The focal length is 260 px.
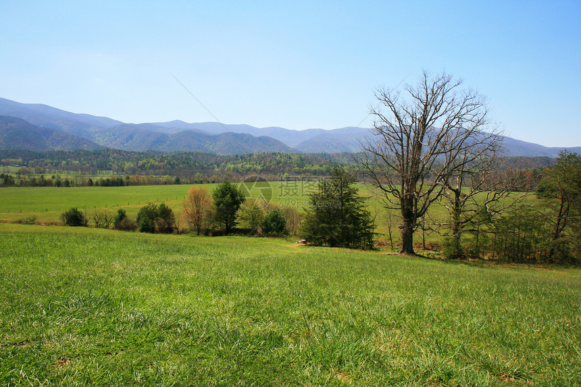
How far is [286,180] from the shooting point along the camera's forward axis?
49.8 meters

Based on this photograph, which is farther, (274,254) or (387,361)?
(274,254)

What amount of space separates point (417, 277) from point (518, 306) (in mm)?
3583

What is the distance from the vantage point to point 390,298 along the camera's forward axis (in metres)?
6.11

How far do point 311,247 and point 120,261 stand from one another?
19.9 metres

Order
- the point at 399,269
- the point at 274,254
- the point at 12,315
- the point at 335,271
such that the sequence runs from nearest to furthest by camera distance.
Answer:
the point at 12,315, the point at 335,271, the point at 399,269, the point at 274,254

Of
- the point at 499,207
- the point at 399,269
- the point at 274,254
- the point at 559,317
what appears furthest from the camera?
the point at 499,207

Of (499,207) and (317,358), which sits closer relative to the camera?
(317,358)

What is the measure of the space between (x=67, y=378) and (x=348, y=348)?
10.8 ft

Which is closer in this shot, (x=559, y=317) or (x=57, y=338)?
(x=57, y=338)

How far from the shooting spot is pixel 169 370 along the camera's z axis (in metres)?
3.05

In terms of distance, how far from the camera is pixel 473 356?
141 inches

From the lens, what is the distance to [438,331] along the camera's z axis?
14.1ft

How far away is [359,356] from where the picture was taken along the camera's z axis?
136 inches

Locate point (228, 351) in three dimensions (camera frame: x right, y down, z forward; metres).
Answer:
(-0.84, 2.15, 3.56)

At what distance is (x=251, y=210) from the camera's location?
5116cm

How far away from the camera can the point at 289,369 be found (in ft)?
10.8

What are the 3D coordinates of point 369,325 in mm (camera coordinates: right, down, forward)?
(1354, 2258, 4469)

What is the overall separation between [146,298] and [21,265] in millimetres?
5301

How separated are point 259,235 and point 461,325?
148ft

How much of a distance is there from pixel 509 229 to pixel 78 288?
33.7 meters

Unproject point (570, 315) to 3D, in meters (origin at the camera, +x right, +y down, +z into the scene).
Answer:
(6.00, 2.62, 5.61)

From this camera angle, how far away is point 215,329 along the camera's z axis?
13.5 ft
